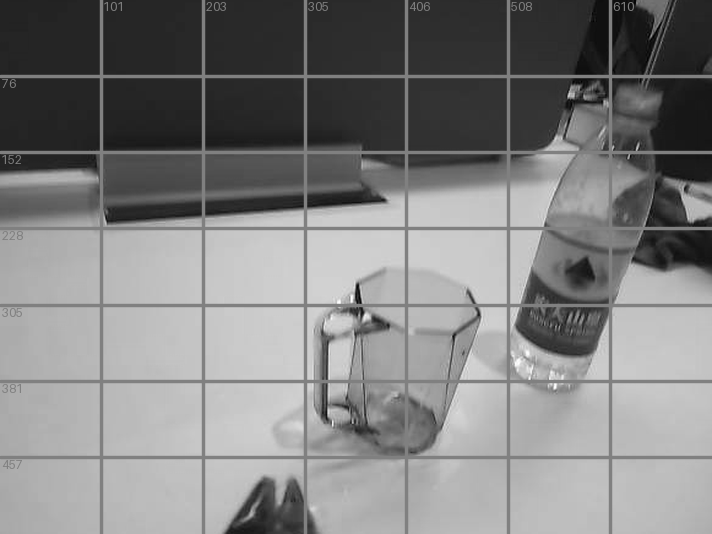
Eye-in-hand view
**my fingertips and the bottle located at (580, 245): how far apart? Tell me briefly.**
About 14 inches straight-line.

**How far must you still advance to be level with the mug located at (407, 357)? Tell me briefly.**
8 inches in the pointing direction.

